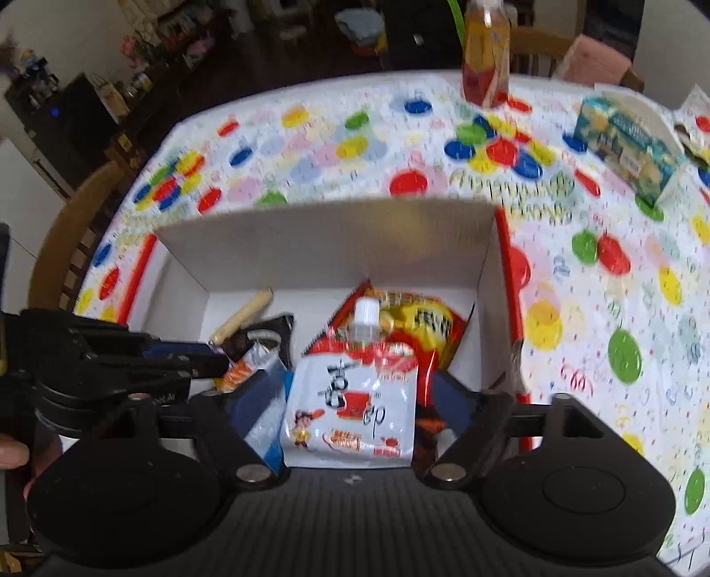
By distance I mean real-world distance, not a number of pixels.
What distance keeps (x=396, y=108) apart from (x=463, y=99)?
105 mm

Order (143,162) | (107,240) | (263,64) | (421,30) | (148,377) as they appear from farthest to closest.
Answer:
1. (263,64)
2. (143,162)
3. (421,30)
4. (107,240)
5. (148,377)

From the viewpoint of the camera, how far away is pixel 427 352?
0.666 ft

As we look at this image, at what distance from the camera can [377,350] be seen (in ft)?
0.644

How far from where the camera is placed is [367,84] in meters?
0.494

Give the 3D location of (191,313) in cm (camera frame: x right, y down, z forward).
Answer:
(-16.0, 1.7, 30.5)

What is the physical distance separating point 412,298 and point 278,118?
41.9cm

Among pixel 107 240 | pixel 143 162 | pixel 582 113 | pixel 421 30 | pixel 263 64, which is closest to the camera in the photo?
pixel 582 113

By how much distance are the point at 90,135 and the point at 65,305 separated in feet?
6.190

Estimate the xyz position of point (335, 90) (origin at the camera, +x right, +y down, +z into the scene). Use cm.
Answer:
(-2.8, -35.8, 49.9)

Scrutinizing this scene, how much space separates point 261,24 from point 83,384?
509.3 cm

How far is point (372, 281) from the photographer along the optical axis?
293mm

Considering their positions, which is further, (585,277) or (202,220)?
(585,277)

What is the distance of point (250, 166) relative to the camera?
0.430 meters

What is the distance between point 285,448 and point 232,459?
0.377 ft

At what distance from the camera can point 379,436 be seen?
160 mm

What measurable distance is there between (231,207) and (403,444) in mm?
355

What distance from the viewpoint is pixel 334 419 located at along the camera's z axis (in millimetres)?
168

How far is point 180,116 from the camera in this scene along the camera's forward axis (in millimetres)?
2178

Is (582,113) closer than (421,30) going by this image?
Yes

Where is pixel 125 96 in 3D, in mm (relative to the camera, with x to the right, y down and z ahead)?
(-1866, -1646, 1895)

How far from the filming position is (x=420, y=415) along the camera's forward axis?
19.8cm

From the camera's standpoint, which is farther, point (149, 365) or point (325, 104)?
point (325, 104)
